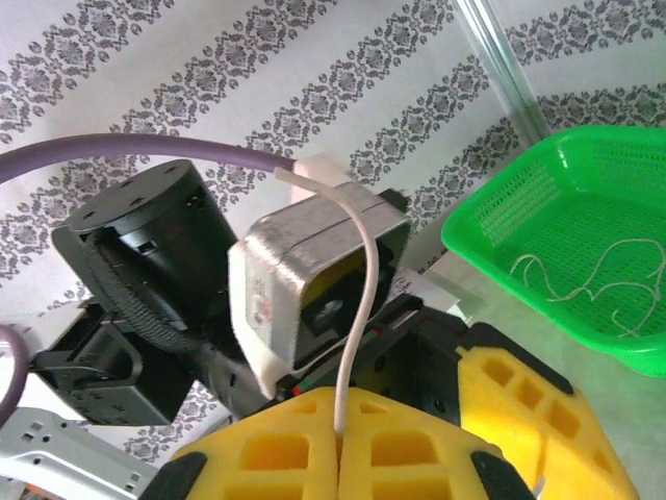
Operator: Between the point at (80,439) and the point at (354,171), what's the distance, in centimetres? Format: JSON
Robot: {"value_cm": 54}
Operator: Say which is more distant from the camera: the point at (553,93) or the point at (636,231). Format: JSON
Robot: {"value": "point at (553,93)"}
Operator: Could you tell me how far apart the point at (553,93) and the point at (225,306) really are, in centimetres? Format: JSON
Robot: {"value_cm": 73}
